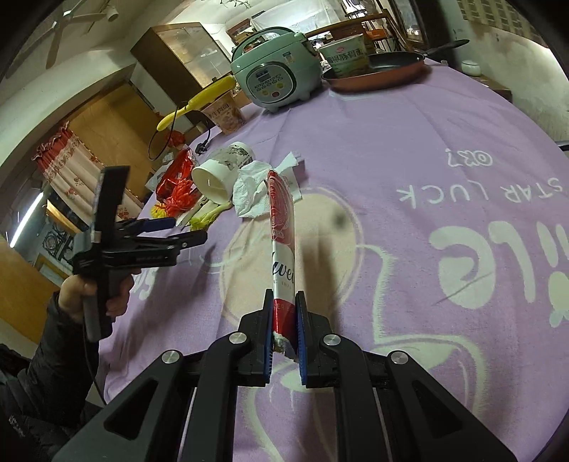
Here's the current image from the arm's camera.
Looking at the flattened beer can seen at (282, 248) and the purple tablecloth seen at (408, 141), the one further back is the purple tablecloth.
The depth of the point at (431, 178) minus the depth of the point at (416, 329) comes out to 2.1 inches.
Looking through the camera, the point at (246, 158) is about 12.0 inches away.
The flattened beer can seen at (282, 248) and the point at (365, 277) are 2.9 inches apart.
The scene depth at the point at (431, 84) is 10.0 inches.
Given the point at (169, 268) and the point at (261, 207), the farther one from the lens is the point at (169, 268).
